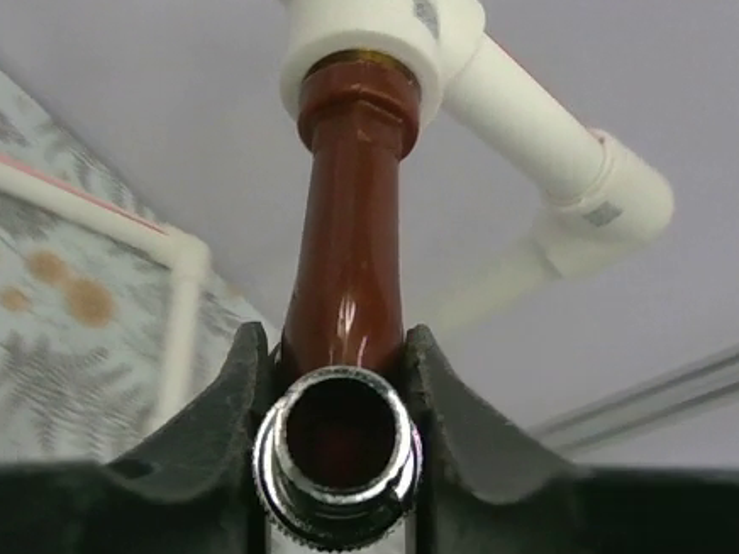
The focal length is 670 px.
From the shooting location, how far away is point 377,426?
0.10 m

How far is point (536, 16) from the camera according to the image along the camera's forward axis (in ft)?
1.44

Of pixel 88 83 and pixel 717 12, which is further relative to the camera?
pixel 88 83

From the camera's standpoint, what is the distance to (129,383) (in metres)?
0.50

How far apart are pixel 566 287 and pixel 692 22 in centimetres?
22.2

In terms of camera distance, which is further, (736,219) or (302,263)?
(736,219)

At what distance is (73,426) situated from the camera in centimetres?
45.1

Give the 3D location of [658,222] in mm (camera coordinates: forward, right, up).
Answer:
(233, 101, 19)

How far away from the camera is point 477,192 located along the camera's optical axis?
52.3 cm

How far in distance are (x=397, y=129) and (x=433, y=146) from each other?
37.9cm

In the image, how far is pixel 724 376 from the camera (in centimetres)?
54.8

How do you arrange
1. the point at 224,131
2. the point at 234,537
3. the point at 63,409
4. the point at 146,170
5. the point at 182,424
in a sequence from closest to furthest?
the point at 234,537 → the point at 182,424 → the point at 63,409 → the point at 224,131 → the point at 146,170

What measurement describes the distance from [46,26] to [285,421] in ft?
1.78

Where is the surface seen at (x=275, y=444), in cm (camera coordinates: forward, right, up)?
(9.2, -1.3, -2.3)

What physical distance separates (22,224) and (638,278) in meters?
0.48

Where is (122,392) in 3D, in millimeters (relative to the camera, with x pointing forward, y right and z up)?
(490, -184, -86)

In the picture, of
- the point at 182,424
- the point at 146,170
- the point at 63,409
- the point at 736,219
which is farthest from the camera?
the point at 146,170

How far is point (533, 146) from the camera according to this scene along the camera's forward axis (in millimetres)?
201

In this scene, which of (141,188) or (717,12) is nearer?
(717,12)

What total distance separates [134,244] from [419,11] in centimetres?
46.6

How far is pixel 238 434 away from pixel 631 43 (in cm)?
43.3

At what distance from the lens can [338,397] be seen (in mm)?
100

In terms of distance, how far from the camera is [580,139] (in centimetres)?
21.2
